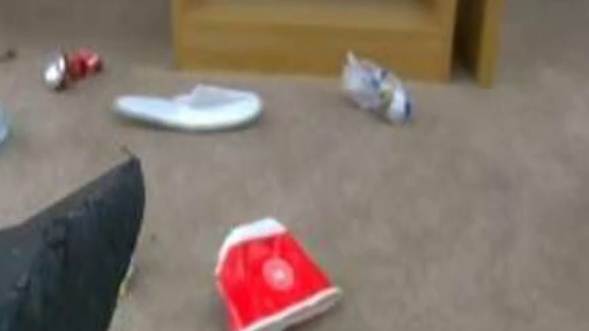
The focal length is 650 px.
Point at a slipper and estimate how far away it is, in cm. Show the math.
Pixel: (203, 110)
Opposite edges: (114, 108), (261, 108)
Apparent size = 261 - 114 = 147 px
Physical size ~ 25.8 cm
Depth = focal length * physical size / apparent size = 650 * 25.8 / 147 = 114.1 cm
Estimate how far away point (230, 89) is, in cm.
122.0
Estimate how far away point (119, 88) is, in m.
1.26
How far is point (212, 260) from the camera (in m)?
0.90
